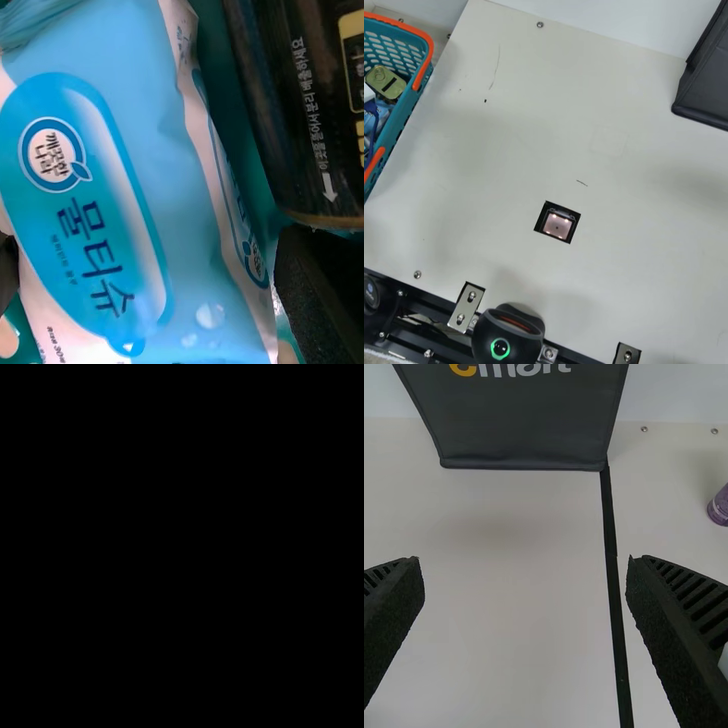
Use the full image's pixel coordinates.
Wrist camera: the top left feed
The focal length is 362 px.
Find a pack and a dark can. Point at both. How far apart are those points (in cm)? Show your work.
Pack: at (126, 174), depth ≈ 9.3 cm
Dark can: at (356, 109), depth ≈ 6.8 cm
Offset in the image plane ≈ 4.8 cm
Depth offset = 9.3 - 6.8 = 2.5 cm
Distance = sqrt(offset in the image plane^2 + depth offset^2) = sqrt(4.8^2 + 2.5^2) = 5.4 cm
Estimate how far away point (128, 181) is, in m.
0.093
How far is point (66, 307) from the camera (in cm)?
11.1
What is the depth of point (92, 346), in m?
0.117
